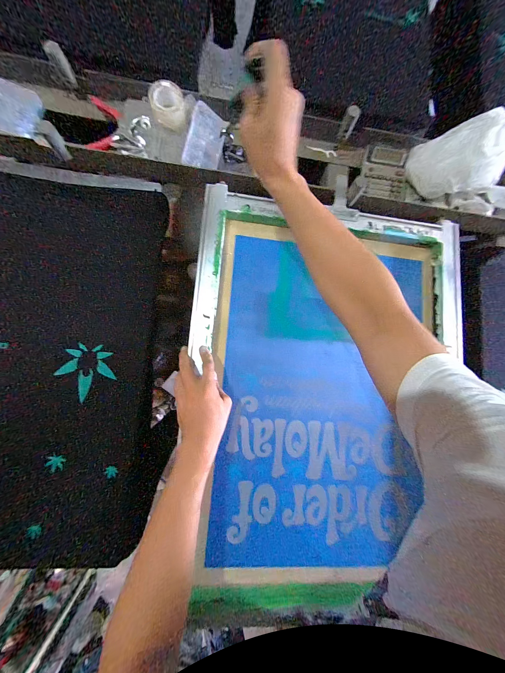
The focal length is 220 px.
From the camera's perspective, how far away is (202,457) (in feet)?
1.038

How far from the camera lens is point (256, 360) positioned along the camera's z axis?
0.423 metres

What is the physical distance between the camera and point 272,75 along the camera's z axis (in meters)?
0.239

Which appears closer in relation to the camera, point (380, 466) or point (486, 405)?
point (486, 405)

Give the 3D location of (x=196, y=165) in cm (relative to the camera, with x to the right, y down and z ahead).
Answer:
(-10.8, -32.9, 42.5)

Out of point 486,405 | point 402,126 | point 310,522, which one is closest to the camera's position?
point 486,405

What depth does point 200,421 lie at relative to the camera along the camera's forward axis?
32.5cm

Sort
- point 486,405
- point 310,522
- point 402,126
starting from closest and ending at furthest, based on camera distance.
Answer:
point 486,405, point 310,522, point 402,126

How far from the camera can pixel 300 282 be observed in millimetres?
436

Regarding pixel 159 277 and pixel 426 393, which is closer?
pixel 426 393

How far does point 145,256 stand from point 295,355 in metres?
0.389

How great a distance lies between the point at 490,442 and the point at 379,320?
0.146 metres

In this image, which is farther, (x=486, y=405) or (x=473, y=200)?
(x=473, y=200)

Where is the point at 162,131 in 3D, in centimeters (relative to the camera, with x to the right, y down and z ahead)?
(-17.8, -40.4, 43.4)

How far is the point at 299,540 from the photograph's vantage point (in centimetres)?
39.3

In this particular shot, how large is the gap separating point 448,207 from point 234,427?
0.649 meters

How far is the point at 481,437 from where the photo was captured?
0.168m

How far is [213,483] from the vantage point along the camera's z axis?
39.0cm

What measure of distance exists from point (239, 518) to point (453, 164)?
77.6cm

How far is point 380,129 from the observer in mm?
448

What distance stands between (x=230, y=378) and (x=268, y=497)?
0.222 metres

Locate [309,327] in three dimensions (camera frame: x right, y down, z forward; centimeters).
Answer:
(11.4, -1.8, 43.8)

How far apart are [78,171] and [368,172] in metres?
0.596
